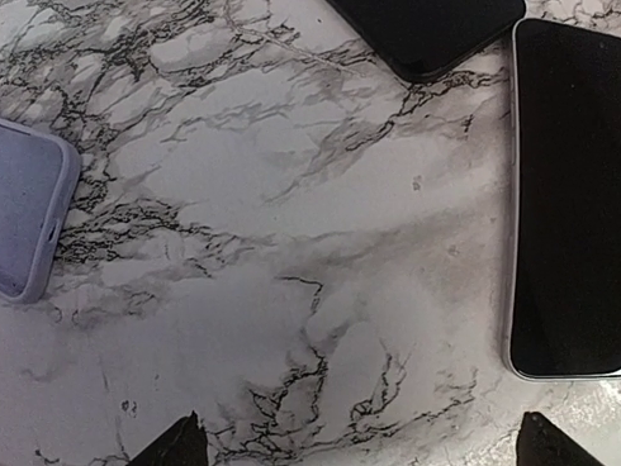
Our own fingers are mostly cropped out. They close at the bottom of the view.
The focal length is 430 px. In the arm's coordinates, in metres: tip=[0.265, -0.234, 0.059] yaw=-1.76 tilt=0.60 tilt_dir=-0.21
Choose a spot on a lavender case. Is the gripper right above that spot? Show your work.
Lavender case: pixel (9, 174)
Going straight down, the gripper lands at: (359, 395)
Offset right in the image ~ -0.166 m
Offset up in the image ~ 0.088 m
Image right, in the arm's axes = (cos(yaw), sin(yaw)) = (cos(-1.76), sin(-1.76)) = (-0.188, -0.982)
Image up, in the arm's axes = (-sin(yaw), cos(yaw)) = (0.982, -0.188)
Move = offset right * image right + offset up * image up = -0.166 * (-0.188, -0.982) + 0.088 * (0.982, -0.188) = (0.118, 0.146) m
Goal = tip + move = (0.265, -0.234) + (0.118, 0.146) = (0.383, -0.088) m
Length of the move = sqrt(0.118**2 + 0.146**2) = 0.188 m
Lined up (within 0.02 m)? 0.188 >= 0.02, so no
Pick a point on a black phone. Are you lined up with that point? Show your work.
Black phone: pixel (592, 245)
Going straight down, the gripper lands at: (359, 395)
Offset right in the image ~ 0.089 m
Offset up in the image ~ 0.051 m
Image right, in the arm's axes = (cos(yaw), sin(yaw)) = (cos(-1.76), sin(-1.76)) = (-0.188, -0.982)
Image up, in the arm's axes = (-sin(yaw), cos(yaw)) = (0.982, -0.188)
Move = offset right * image right + offset up * image up = 0.089 * (-0.188, -0.982) + 0.051 * (0.982, -0.188) = (0.033, -0.097) m
Goal = tip + move = (0.265, -0.234) + (0.033, -0.097) = (0.298, -0.331) m
Length of the move = sqrt(0.033**2 + (-0.097)**2) = 0.102 m
Lined up (within 0.02 m)? 0.102 >= 0.02, so no
